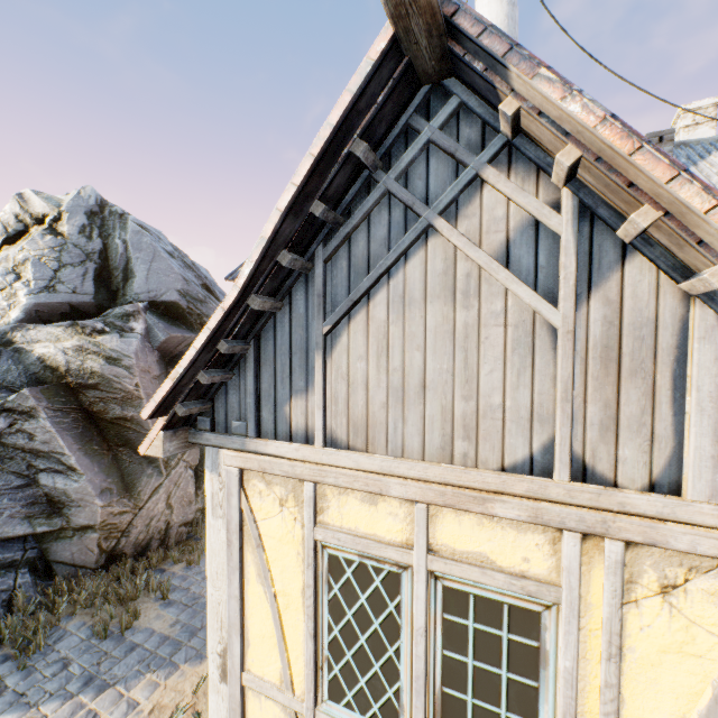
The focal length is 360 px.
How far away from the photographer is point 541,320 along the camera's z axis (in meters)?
2.09

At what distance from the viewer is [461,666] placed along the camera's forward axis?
7.63ft

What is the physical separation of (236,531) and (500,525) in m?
2.13

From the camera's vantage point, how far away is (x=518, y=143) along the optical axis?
81.3 inches

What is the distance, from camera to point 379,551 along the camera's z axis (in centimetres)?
250

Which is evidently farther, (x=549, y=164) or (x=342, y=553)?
(x=342, y=553)

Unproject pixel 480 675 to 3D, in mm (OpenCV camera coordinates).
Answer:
(773, 2012, 2279)

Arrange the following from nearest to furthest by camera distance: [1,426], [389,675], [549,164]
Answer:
1. [549,164]
2. [389,675]
3. [1,426]

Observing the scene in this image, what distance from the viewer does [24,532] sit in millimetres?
5430

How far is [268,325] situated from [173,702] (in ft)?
14.2

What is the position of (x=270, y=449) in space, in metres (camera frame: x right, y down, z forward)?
(-0.70, 0.72, 2.87)

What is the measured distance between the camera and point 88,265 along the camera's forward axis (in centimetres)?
688

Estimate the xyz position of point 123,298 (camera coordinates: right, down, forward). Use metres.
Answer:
(-4.64, -1.18, 7.08)

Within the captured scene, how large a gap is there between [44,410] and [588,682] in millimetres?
7174

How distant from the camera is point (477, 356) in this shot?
2.24 metres

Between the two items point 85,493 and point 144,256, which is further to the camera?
point 144,256

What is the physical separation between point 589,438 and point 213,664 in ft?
12.2

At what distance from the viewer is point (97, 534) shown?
5754 millimetres

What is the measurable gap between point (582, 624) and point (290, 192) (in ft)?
9.97

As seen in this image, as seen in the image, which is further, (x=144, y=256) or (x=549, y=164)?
(x=144, y=256)

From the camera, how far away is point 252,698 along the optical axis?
10.1 feet

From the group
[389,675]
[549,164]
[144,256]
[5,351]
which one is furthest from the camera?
[144,256]

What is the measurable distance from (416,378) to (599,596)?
1.58 meters
